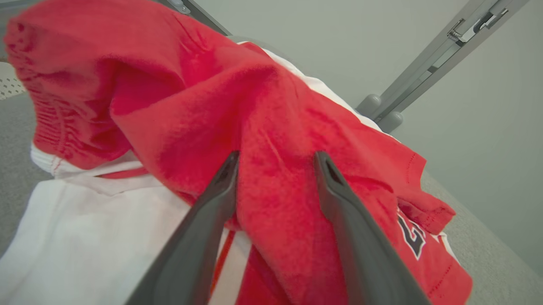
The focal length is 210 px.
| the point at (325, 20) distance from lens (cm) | 48 |
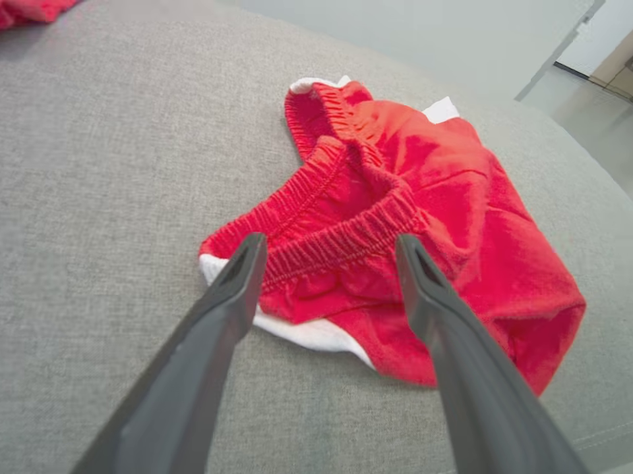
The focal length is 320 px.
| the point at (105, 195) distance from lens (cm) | 15 |
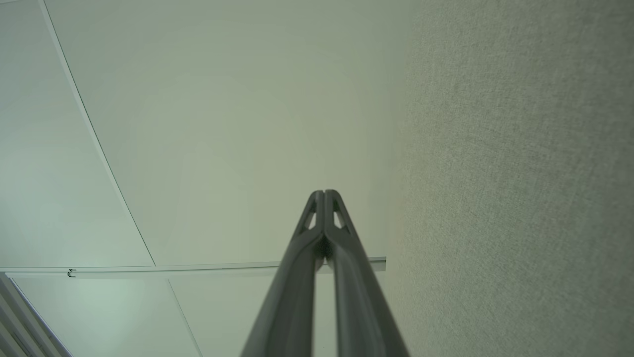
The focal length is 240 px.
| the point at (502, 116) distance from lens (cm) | 15 |
